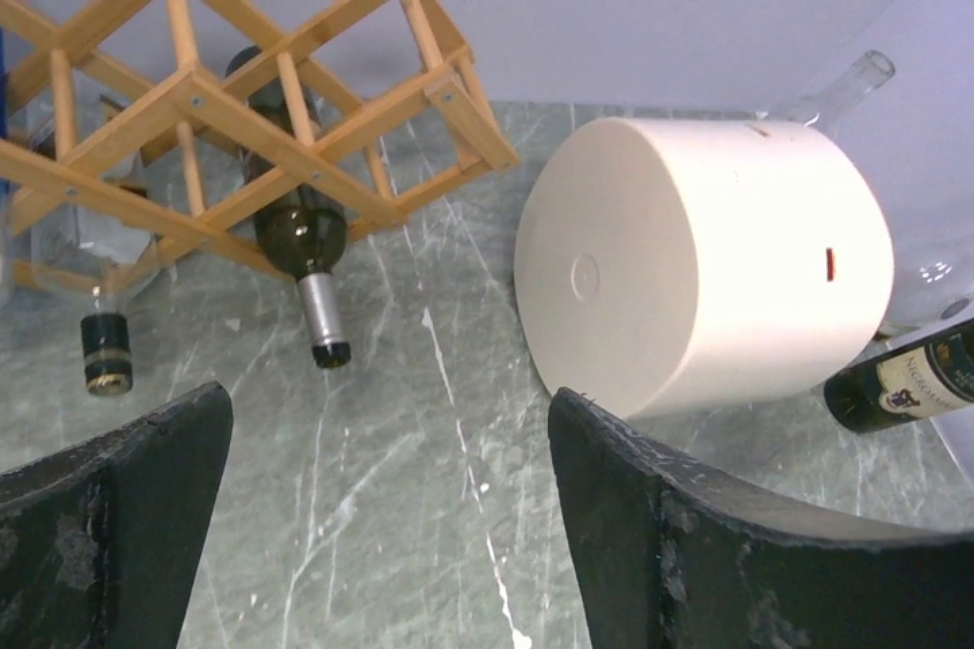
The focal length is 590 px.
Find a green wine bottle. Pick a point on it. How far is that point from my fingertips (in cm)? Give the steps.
Where the fingertips would meet: pixel (388, 397), depth ~ 14.9 cm
Green wine bottle: pixel (913, 384), depth ~ 56.9 cm
Forward = object depth - fingertip depth = 56.9 - 14.9 = 42.0 cm
Right of the fingertips ~ 50.0 cm
Down from the fingertips ~ 3.8 cm
Distance = sqrt(forward**2 + right**2 + down**2) = sqrt(42.0**2 + 50.0**2 + 3.8**2) = 65.4 cm
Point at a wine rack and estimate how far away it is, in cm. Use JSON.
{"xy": [188, 107], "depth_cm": 32.1}
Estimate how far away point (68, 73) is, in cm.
38.0
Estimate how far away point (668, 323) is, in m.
0.38
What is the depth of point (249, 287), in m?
0.53
